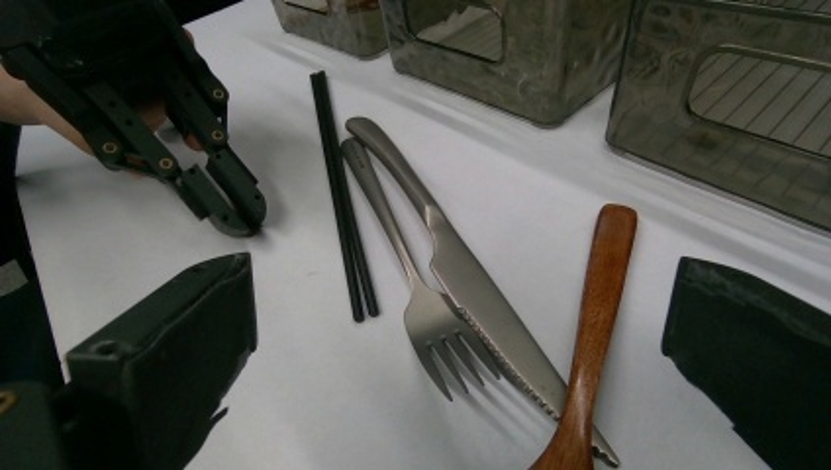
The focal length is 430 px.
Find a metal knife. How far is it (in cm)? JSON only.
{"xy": [487, 310], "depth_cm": 16.8}
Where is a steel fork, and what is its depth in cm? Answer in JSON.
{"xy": [439, 331], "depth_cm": 16.7}
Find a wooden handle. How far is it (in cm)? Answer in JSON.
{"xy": [592, 341], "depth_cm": 14.8}
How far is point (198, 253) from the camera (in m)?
0.229
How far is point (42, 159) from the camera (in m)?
0.342
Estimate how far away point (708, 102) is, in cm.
23.1
